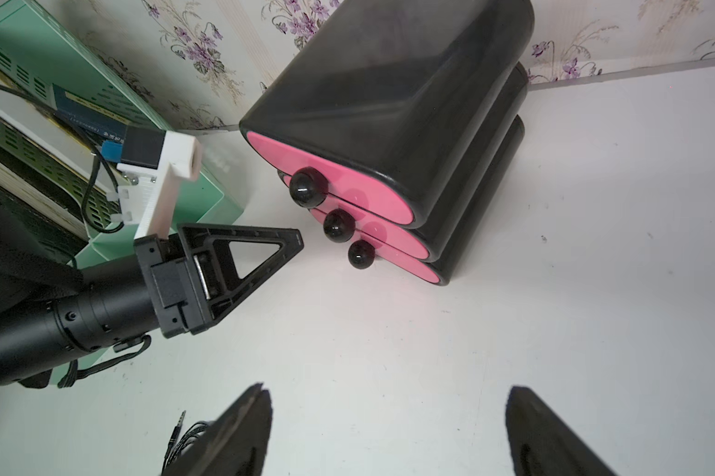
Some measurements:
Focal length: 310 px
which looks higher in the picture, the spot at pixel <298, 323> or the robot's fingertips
the spot at pixel <298, 323>
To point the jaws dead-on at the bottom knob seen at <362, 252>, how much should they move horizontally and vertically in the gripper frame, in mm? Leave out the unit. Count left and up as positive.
(22, -77)
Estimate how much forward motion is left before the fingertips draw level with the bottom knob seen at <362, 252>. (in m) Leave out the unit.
0.212
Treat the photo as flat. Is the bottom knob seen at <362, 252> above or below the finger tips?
above
